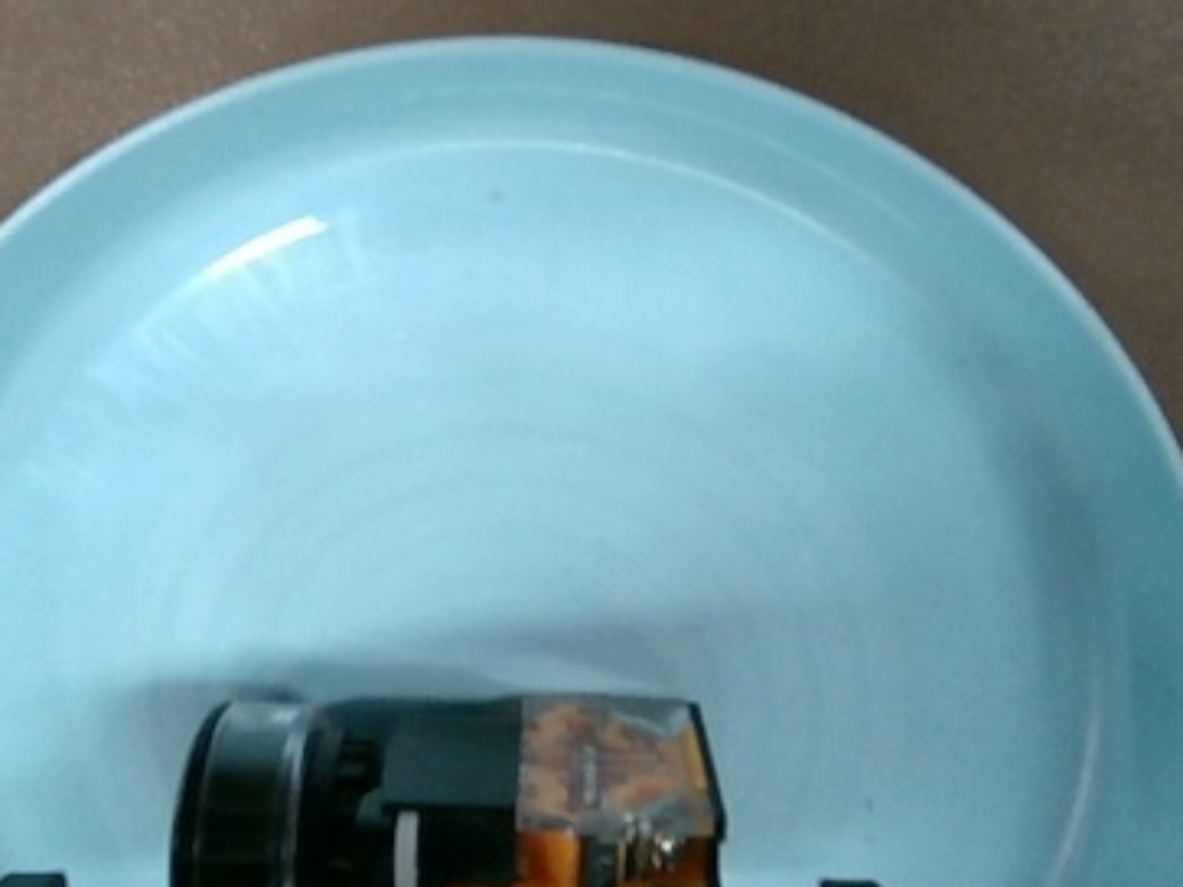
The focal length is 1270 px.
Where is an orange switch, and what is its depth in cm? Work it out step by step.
Pixel: (464, 865)
Edge pixels: (171, 862), (718, 862)
Span in pixels = 718 - 171 = 547 px
Real span ~ 6.6 cm
Distance from the camera = focal length * real span / span in pixels = 1270 * 6.6 / 547 = 15.3 cm
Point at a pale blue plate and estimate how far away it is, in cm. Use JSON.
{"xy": [60, 425], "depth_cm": 16.5}
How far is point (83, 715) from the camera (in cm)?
17.8
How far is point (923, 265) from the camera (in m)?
0.15
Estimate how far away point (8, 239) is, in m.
0.15
